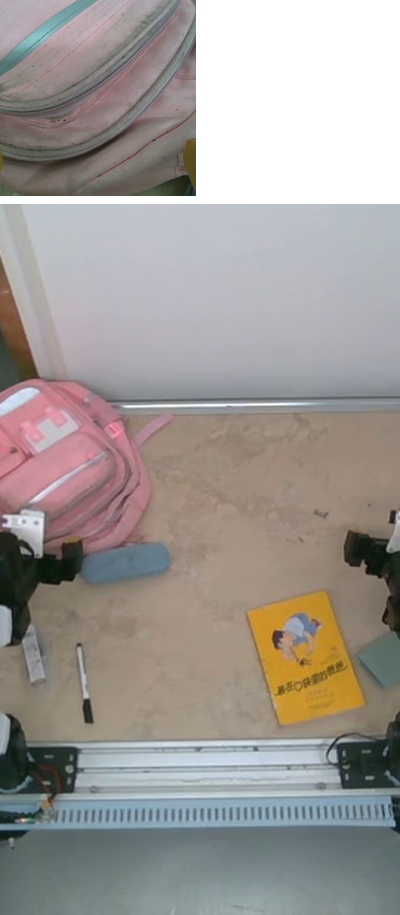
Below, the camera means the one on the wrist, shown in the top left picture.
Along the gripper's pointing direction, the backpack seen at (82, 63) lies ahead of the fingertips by 4.9 cm.
